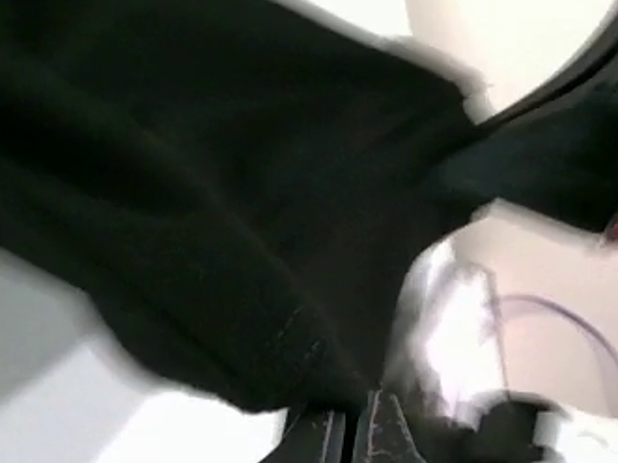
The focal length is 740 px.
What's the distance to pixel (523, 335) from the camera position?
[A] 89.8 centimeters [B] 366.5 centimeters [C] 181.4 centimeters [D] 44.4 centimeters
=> A
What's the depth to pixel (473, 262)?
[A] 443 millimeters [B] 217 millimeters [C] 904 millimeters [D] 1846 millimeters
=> C
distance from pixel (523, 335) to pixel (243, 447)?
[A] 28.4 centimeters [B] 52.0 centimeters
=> B
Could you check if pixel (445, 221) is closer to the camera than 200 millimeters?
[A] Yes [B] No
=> B
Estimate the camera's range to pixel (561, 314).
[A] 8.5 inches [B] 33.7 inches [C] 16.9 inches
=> B
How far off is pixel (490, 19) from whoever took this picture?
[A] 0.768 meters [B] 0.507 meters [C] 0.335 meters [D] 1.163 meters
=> A
